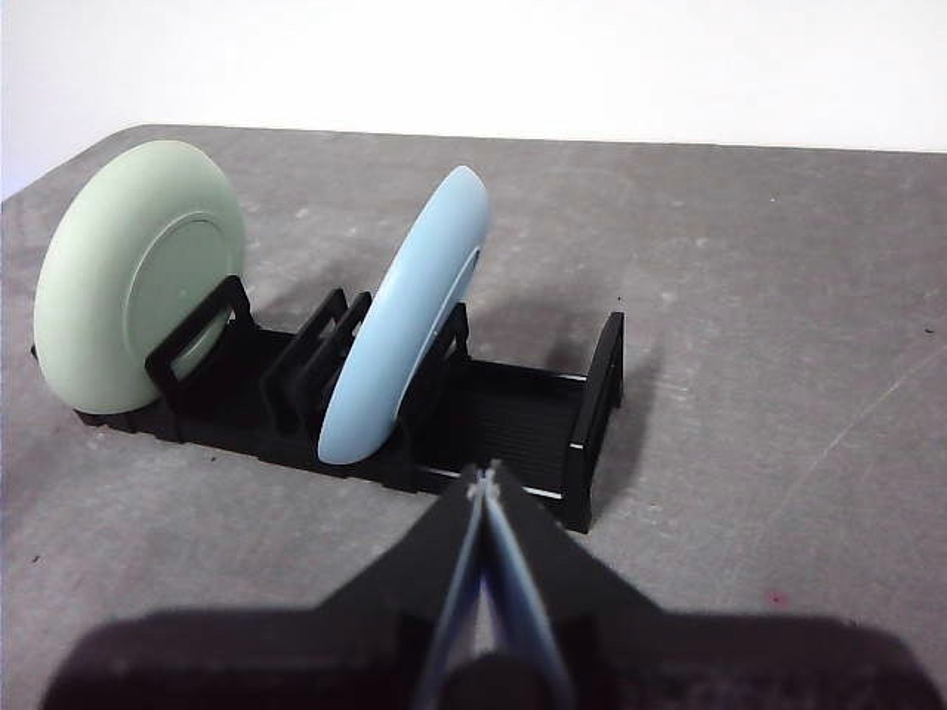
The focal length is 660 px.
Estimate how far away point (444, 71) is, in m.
0.796
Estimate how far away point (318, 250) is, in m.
0.675
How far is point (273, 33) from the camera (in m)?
0.836
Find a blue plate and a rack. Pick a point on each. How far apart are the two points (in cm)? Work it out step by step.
Blue plate: at (429, 274), depth ≈ 32.5 cm
Rack: at (455, 422), depth ≈ 47.4 cm
Gap across the image ≈ 8.8 cm
Depth gap = 47.4 - 32.5 = 14.9 cm
Distance = sqrt(gap across the image^2 + depth gap^2) = sqrt(8.8^2 + 14.9^2) = 17.3 cm
